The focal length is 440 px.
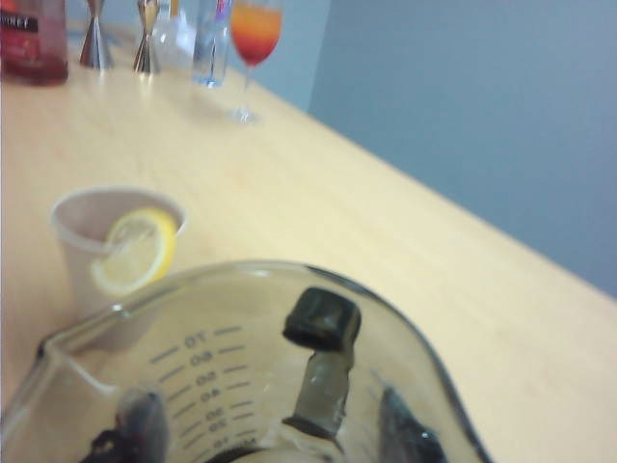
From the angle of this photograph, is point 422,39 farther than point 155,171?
Yes

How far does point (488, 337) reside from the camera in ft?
1.28

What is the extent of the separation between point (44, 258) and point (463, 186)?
158.7 cm

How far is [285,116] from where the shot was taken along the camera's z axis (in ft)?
2.66

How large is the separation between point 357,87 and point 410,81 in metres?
0.35

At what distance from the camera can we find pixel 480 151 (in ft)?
5.36

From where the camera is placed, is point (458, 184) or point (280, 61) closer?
point (458, 184)

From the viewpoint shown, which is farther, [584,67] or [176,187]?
[584,67]

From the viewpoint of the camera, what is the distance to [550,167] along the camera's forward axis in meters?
1.44

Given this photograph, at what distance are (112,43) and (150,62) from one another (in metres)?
0.21

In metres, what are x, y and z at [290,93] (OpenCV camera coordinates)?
(-0.126, -0.739, 2.369)

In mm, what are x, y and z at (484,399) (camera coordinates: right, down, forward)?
(126, 125, 325)

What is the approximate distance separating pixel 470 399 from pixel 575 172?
4.267ft

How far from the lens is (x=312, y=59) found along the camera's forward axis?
233.3cm

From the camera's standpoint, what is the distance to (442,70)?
1.73m

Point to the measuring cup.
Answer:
(240,366)

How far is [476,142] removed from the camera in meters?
1.64

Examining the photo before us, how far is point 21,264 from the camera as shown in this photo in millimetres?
342
